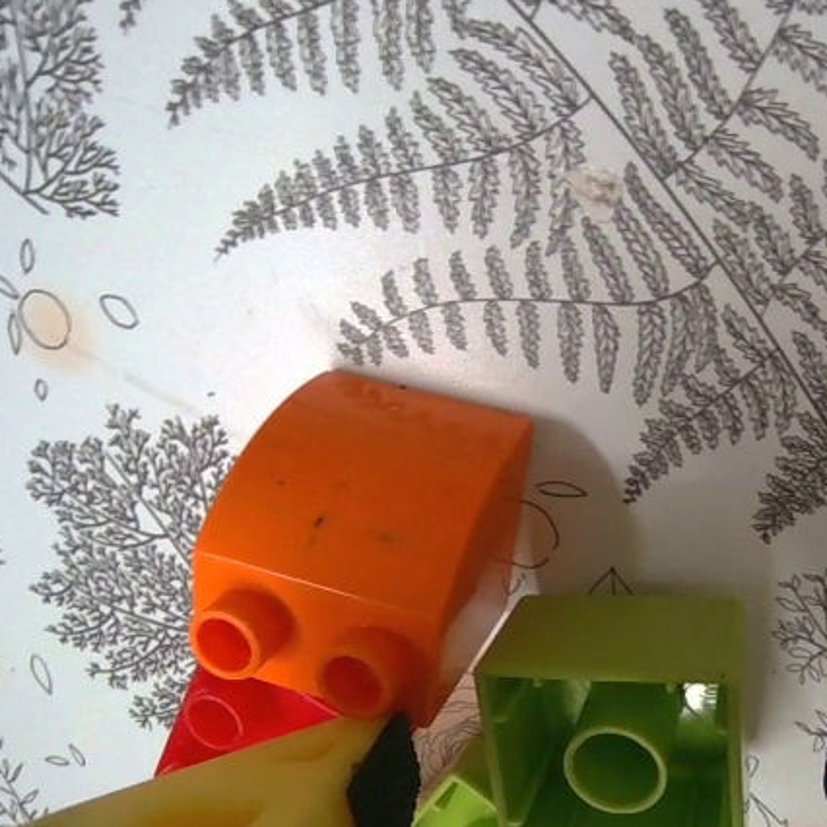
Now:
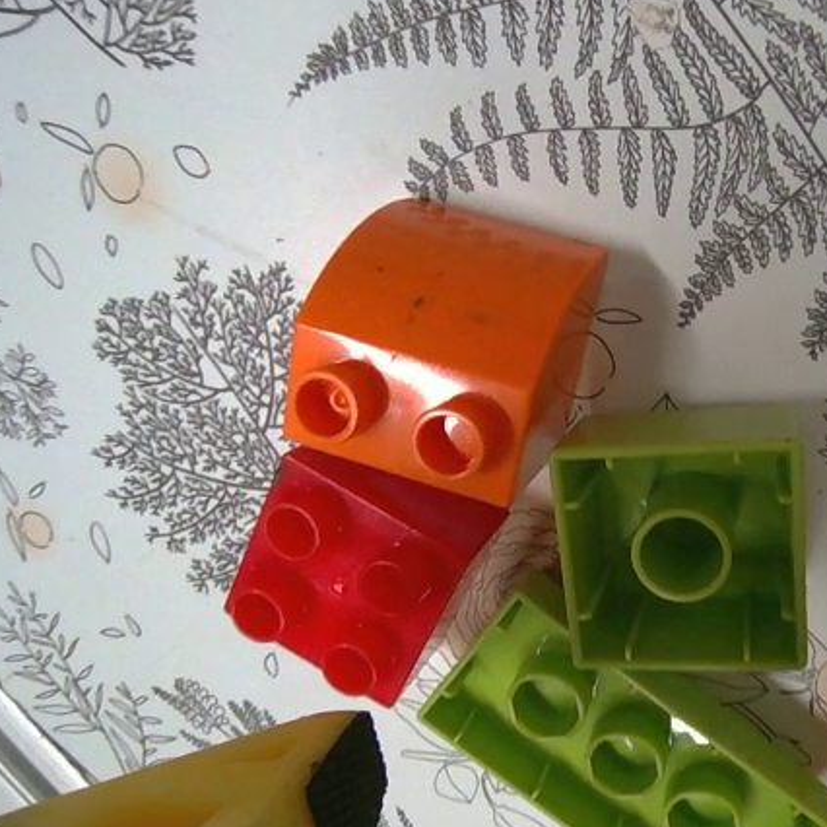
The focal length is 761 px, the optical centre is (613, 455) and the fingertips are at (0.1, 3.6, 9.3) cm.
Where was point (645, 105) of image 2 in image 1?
[586, 279]
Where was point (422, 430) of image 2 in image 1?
[327, 666]
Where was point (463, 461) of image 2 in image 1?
[371, 695]
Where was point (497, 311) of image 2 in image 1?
[403, 527]
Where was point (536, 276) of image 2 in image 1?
[460, 481]
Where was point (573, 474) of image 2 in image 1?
[500, 686]
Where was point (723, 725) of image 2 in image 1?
out of view
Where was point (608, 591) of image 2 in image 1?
[541, 793]
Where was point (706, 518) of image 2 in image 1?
[640, 736]
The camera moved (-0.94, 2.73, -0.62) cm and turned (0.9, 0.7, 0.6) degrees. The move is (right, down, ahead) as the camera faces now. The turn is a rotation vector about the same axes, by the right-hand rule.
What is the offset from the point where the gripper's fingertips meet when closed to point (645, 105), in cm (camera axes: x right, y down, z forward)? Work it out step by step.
In image 1: (586, 279)
Lens distortion: small
Corrected for the turn = (586, 279) rotated by (-0.9, -0.7, -0.6) degrees = (575, 292)
Shift in y = 292 - 105 = 187 px
Pixels from centre = 292 - 455 = -163 px
Depth = (focal length × move down - pixels from centre × move ahead) / shift = (761 × 2.73 - (-163) × (-0.62)) / 187 = (2077.53 - 101.06) / 187 = 1976.47 / 187 = 10.6 cm
Right of the camera = (x - centre x) × depth / focal length = (645 - 613) × 10.6 / 761 = 0.4 cm
Down from the camera = (y - centre y) × depth / focal length = (105 - 455) × 10.6 / 761 = -4.9 cm
Offset = (right, down, depth) - fingertips = (0.4, -4.9, 10.6) - (0.1, 3.6, 9.3) = (0.3, -8.5, 1.3) cm
Between the fingers? no
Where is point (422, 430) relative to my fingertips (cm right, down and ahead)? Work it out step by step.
In image 1: (327, 666)
Lens distortion: small
Corrected for the turn = (327, 666) rotated by (-0.9, -0.7, -0.6) degrees = (317, 683)
Shift in y = 683 - 430 = 253 px
Pixels from centre = 683 - 455 = 228 px
Depth = (focal length × move down - pixels from centre × move ahead) / shift = (761 × 2.73 - 228 × (-0.62)) / 253 = (2077.53 - (-141.36)) / 253 = 2218.89 / 253 = 8.8 cm
Right of the camera = (x - centre x) × depth / focal length = (422 - 613) × 8.8 / 761 = -2.2 cm
Down from the camera = (y - centre y) × depth / focal length = (430 - 455) × 8.8 / 761 = -0.3 cm
Offset = (right, down, depth) - fingertips = (-2.2, -0.3, 8.8) - (0.1, 3.6, 9.3) = (-2.3, -3.9, -0.5) cm
Between the fingers? no
